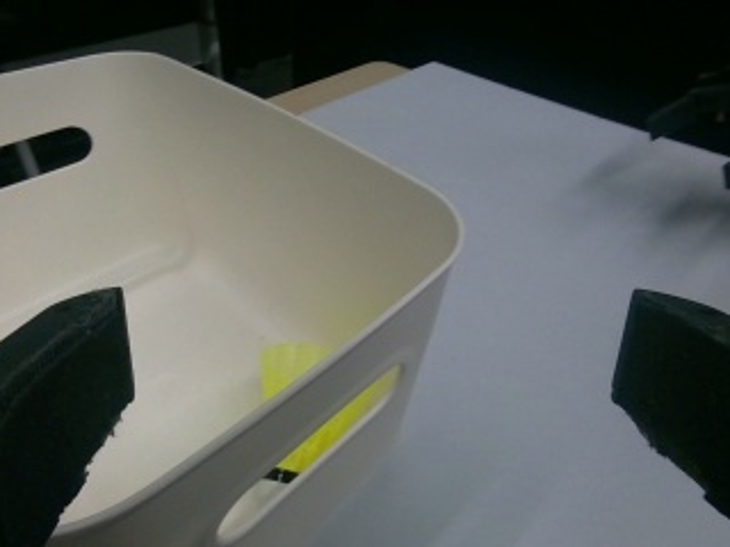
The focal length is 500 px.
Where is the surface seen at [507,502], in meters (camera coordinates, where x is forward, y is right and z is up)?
(0.265, 0.074, -0.120)

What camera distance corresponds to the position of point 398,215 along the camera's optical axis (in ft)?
0.711

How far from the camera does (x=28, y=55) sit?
140.9 cm

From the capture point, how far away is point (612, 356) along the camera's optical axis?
1.138ft

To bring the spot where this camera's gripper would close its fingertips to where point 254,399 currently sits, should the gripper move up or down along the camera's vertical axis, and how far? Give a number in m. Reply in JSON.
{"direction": "down", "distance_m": 0.067}

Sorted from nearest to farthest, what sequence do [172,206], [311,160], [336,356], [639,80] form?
[336,356] → [311,160] → [172,206] → [639,80]

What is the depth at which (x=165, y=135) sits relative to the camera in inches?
12.46

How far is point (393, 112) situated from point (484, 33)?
0.924 feet

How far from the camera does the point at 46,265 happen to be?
1.027 feet

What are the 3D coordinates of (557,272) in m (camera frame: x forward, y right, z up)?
(0.410, 0.154, 0.001)

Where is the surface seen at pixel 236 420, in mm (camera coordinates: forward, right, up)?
(276, -73, -83)

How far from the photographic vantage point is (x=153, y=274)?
353 mm

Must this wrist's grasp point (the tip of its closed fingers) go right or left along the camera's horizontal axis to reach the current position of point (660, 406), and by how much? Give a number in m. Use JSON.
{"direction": "right", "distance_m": 0.046}

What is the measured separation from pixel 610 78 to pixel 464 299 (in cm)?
48.0

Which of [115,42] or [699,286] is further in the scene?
[115,42]

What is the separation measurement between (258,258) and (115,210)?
0.112 metres

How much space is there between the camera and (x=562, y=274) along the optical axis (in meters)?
0.409

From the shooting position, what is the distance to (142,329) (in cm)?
31.7

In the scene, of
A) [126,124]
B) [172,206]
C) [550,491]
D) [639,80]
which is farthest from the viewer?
[639,80]

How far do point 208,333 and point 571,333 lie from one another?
0.825ft

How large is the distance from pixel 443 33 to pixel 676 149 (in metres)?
0.428

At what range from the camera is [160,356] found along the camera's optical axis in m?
0.303

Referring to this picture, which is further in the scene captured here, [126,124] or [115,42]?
[115,42]

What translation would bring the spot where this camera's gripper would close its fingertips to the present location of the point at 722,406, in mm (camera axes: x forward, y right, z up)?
(-41, 49, -11)

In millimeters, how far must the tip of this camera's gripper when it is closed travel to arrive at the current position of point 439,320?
253

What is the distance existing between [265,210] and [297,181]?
0.041 m

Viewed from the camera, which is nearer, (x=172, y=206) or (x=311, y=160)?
(x=311, y=160)
